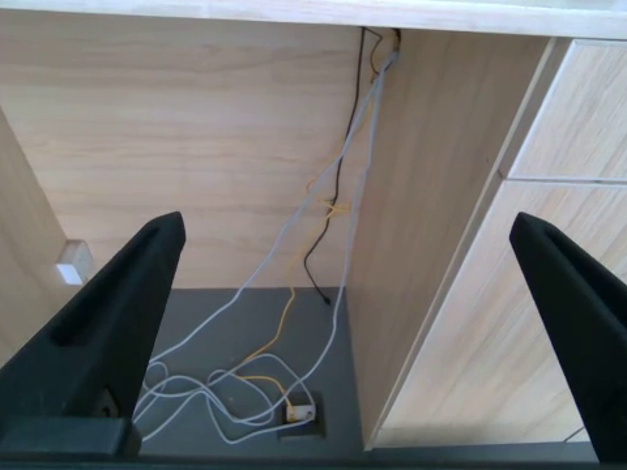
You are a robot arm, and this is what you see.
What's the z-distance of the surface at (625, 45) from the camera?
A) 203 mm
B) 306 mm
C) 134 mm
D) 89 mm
B
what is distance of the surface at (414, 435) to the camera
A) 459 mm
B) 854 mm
B
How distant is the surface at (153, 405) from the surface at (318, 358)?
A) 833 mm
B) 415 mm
B
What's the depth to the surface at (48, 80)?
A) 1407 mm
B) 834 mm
B
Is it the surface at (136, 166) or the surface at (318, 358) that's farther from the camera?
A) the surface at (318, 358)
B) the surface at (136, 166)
A
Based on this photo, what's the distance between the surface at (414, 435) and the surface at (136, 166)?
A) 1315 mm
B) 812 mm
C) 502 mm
B
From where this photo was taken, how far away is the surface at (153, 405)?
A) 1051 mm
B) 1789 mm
A
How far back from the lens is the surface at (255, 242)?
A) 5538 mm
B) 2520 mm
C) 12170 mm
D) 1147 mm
D
